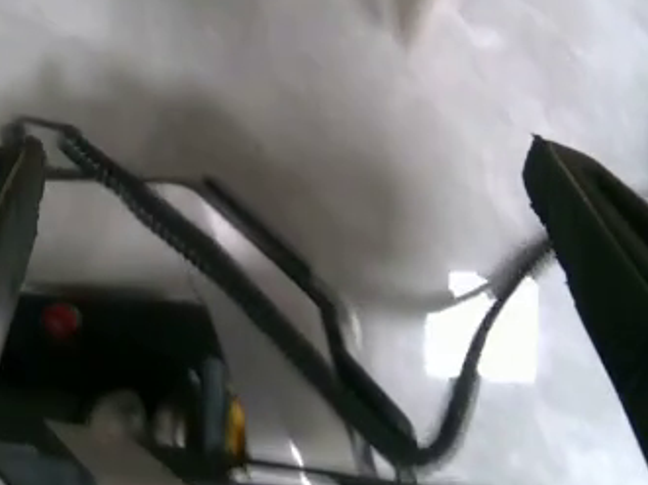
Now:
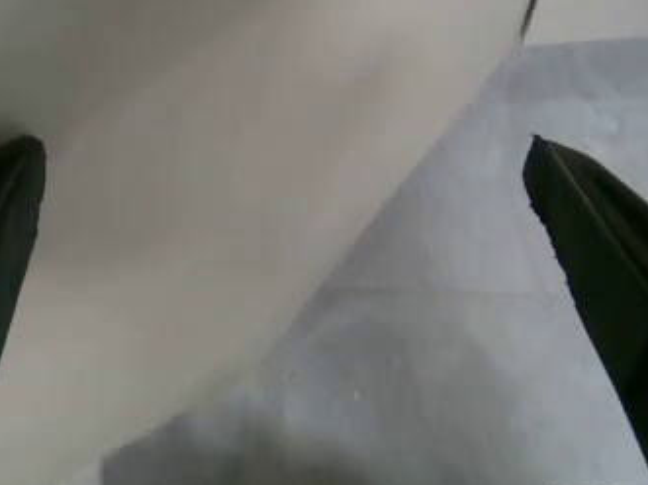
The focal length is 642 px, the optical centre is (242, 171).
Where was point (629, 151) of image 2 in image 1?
out of view
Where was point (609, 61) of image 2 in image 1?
out of view
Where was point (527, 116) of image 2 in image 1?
out of view
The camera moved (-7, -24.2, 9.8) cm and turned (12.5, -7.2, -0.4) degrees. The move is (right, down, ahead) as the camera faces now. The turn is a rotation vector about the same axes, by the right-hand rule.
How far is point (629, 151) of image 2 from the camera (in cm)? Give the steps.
Same point in image 1: out of view, so can't triangulate
Estimated depth ≈ 60.4 cm
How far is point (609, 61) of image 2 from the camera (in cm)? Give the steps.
Same point in image 1: out of view, so can't triangulate
Estimated depth ≈ 59.8 cm
